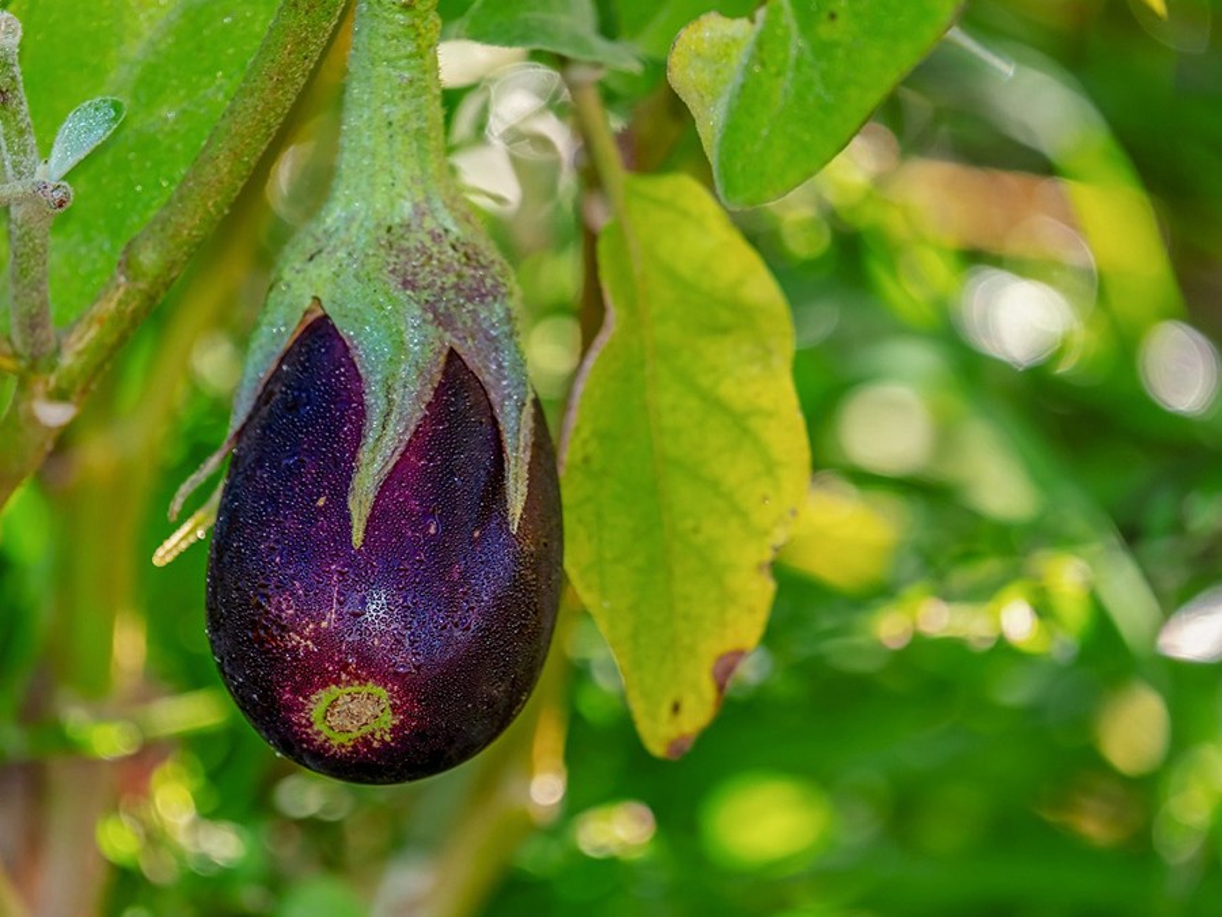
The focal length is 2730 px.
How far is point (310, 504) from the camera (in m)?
0.440
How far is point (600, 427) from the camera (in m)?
0.514
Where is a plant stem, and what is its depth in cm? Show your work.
Position in the image: (596, 132)
Edges: (576, 64), (621, 212)
Size in the image = sqrt((621 - 576)^2 + (212 - 64)^2) = 155 px
True size: about 3.1 cm
Depth = focal length * true size / size in the image = 2730 * 3.1 / 155 = 54.6 cm
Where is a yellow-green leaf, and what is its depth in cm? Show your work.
Position in the image: (680, 453)
Edges: (672, 754), (689, 180)
Size in the image = sqrt((689 - 672)^2 + (754 - 180)^2) = 574 px
True size: about 10.9 cm
Depth = focal length * true size / size in the image = 2730 * 10.9 / 574 = 51.8 cm
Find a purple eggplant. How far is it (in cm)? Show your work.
Position in the image: (391, 597)
Edges: (326, 319), (408, 776)
Size in the image = sqrt((408 - 326)^2 + (776 - 319)^2) = 464 px
True size: about 7.5 cm
Depth = focal length * true size / size in the image = 2730 * 7.5 / 464 = 44.1 cm
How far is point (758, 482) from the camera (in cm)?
51.4
